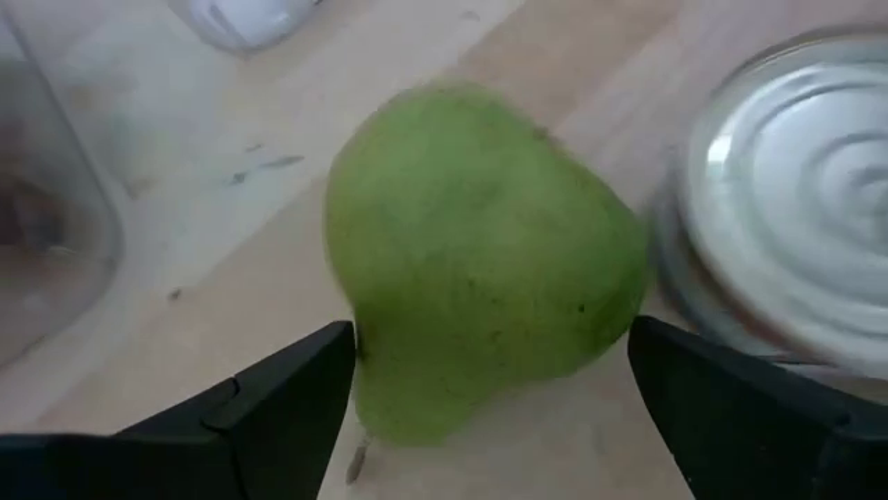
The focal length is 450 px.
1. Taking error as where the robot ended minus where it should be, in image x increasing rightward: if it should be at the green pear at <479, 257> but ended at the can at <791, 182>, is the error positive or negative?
positive
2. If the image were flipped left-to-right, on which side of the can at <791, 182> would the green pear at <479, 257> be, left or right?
right
